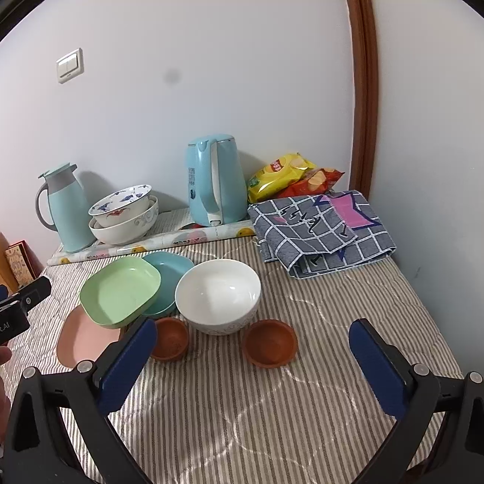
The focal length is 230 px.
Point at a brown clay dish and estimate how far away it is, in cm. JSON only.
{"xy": [270, 343], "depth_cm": 29.9}
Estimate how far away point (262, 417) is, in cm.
22.3
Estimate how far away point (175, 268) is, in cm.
42.1
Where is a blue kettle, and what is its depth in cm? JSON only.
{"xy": [216, 180], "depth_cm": 44.3}
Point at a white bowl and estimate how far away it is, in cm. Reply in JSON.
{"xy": [216, 296], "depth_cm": 35.5}
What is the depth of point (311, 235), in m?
0.429
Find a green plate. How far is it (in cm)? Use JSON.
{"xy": [117, 295], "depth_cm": 34.5}
